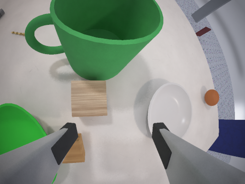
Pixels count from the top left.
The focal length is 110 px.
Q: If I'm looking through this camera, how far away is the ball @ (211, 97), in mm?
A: around 178 mm
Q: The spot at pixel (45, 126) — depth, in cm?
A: around 11.0 cm
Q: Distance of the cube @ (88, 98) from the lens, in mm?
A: around 99 mm
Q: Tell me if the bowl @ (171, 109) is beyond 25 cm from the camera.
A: nope
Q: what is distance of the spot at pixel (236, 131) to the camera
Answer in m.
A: around 0.894 m
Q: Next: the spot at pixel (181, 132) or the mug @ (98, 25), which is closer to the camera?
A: the mug @ (98, 25)
